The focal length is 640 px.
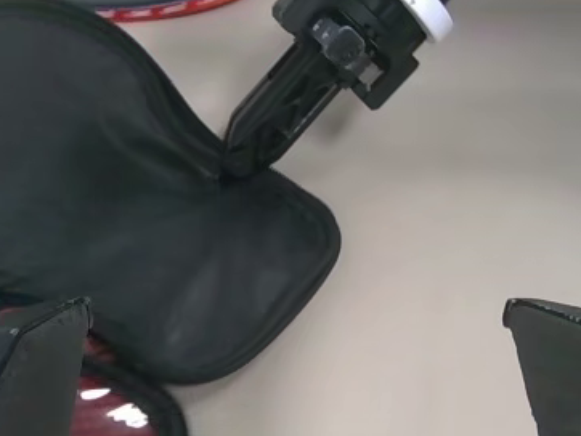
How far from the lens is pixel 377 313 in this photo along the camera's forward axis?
23.6 centimetres

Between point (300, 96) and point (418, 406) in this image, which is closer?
point (418, 406)

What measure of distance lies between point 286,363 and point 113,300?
0.074 m

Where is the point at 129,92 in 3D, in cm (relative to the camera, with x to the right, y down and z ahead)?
(-8.1, -6.3, 31.8)

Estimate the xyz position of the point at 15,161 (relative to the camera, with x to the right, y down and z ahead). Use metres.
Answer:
(-0.131, -0.027, 0.296)

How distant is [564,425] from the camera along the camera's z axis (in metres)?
0.088

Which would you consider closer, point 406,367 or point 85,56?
point 406,367

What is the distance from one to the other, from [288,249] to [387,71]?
0.275ft

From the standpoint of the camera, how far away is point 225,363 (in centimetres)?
22.3

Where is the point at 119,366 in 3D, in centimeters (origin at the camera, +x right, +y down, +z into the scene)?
(-6.3, 5.5, 22.7)

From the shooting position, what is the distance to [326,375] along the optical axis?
0.716 feet

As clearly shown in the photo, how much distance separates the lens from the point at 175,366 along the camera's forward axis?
222mm

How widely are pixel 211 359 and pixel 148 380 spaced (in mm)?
24

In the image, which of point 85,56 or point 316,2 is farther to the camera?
point 85,56

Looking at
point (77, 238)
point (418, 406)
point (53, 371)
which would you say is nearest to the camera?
point (53, 371)

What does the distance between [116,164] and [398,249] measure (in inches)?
5.39

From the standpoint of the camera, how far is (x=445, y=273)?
9.69 inches

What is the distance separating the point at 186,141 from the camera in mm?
303

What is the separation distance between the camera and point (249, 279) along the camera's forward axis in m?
0.246

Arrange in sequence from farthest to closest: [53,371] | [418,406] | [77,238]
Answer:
[77,238] > [418,406] > [53,371]

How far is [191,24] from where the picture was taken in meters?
0.398

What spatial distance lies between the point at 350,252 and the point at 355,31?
3.41 inches

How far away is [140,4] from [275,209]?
223 millimetres
